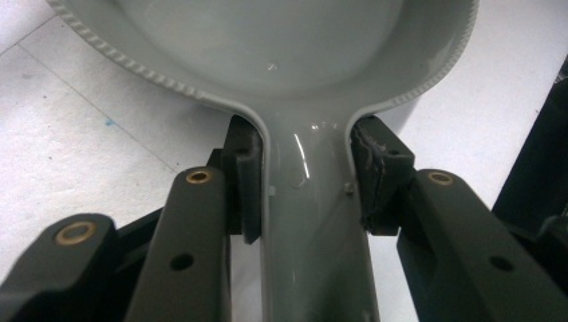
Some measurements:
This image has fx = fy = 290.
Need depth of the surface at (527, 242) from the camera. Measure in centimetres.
approx. 6.6 cm
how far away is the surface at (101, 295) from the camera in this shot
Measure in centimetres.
approx. 5.5 cm
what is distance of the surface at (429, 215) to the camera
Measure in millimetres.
approx. 67 mm
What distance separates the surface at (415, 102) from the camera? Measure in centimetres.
approx. 14.4 cm
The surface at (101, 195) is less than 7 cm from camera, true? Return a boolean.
false
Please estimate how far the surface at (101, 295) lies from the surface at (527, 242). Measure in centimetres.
approx. 9.2 cm
